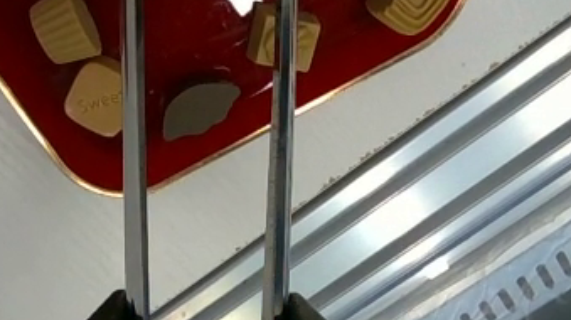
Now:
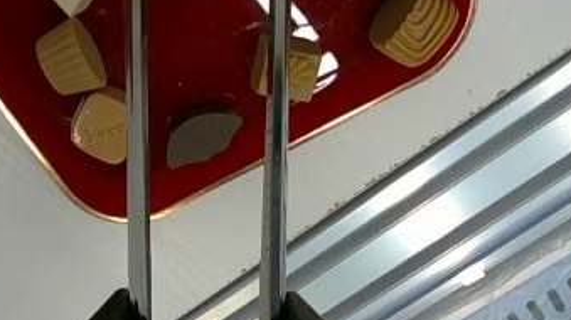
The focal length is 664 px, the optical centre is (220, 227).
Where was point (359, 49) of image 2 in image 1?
[356, 18]
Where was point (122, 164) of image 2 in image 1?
[117, 138]
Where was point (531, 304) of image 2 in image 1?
[521, 279]
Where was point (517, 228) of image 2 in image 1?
[508, 202]
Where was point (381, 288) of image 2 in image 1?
[375, 266]
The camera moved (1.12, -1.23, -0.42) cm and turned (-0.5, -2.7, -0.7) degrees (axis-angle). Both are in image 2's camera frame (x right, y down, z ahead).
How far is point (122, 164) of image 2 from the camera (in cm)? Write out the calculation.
In image 1: (117, 138)
Lens distortion: small
With the camera's turn undone = (117, 138) rotated by (0.5, 2.7, 0.7) degrees = (150, 132)
Parallax in y = 132 - 164 = -32 px
Pixels from centre = 132 - 227 = -95 px
Depth = (focal length × move down - pixels from centre × move ahead) / parallax = (664 × (-1.23) - (-95) × (-0.42)) / (-32) = (-816.72 - 39.9) / (-32) = -856.62 / (-32) = 26.8 cm
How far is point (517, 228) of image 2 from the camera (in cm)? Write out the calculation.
In image 1: (508, 202)
Lens distortion: small
With the camera's turn undone = (508, 202) rotated by (0.5, 2.7, 0.7) degrees = (546, 199)
Parallax in x = 546 - 517 = 29 px
Pixels from centre = 546 - 220 = 326 px
Depth = (focal length × move right - pixels from centre × move ahead) / parallax = (664 × 1.12 - 326 × (-0.42)) / 29 = (743.68 - (-136.92)) / 29 = 880.6 / 29 = 30.4 cm
